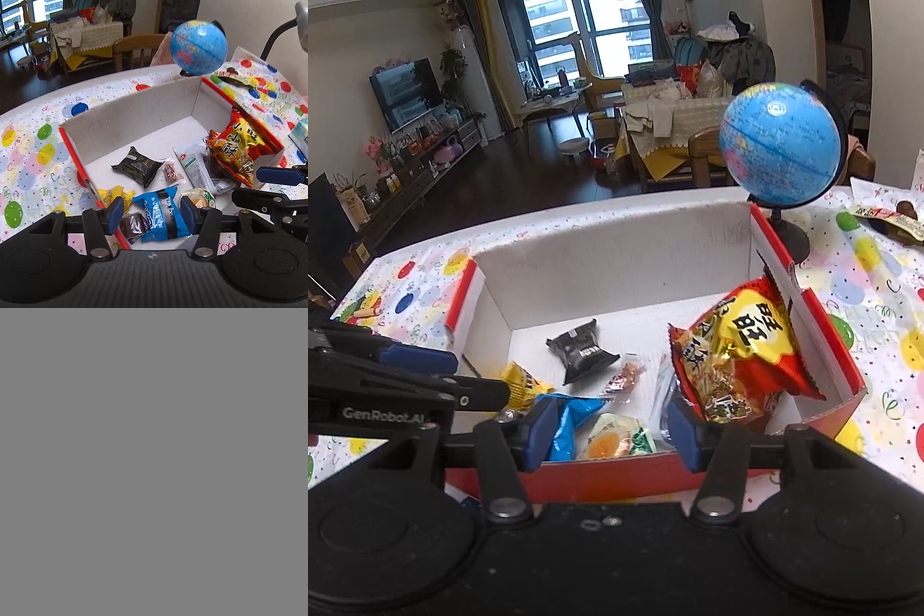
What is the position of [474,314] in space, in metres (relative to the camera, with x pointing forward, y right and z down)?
(0.308, -0.130, 0.005)

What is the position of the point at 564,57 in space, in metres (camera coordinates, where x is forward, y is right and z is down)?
(3.856, -0.673, -3.389)

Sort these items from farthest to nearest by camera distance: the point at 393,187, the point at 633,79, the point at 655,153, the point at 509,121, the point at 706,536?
the point at 509,121, the point at 393,187, the point at 633,79, the point at 655,153, the point at 706,536

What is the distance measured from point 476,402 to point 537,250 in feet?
0.634

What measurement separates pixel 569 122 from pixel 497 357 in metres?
4.179

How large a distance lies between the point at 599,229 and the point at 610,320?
0.103 meters

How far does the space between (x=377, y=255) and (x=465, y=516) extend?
2718 millimetres

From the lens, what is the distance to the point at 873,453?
21.5cm

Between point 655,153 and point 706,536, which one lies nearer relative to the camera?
point 706,536

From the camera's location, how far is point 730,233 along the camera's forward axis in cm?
32.5

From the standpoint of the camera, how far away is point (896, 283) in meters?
0.310

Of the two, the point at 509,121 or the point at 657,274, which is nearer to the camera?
the point at 657,274

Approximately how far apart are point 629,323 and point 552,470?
0.701 feet

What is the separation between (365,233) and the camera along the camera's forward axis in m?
2.114

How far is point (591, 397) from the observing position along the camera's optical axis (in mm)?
316

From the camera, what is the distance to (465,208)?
2624 millimetres

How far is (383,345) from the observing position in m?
0.192

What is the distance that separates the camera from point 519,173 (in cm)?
291.4

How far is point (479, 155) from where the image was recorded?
3772mm

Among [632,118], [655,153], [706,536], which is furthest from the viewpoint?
[655,153]

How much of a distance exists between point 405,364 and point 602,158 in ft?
8.192

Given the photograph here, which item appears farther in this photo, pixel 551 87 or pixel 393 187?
pixel 551 87

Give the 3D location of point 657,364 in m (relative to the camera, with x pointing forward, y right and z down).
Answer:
(0.328, 0.039, 0.053)
